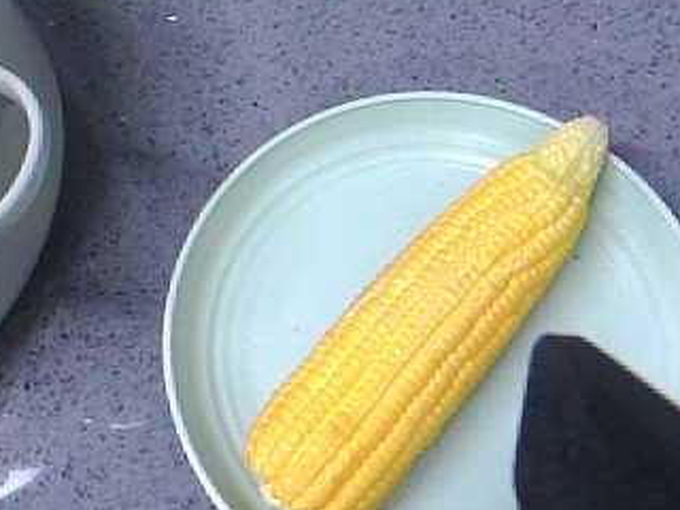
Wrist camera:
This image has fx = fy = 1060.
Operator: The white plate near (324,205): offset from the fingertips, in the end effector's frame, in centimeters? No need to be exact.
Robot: right 4 cm; down 11 cm; forward 29 cm
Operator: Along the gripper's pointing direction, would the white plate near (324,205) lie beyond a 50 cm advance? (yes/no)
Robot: no
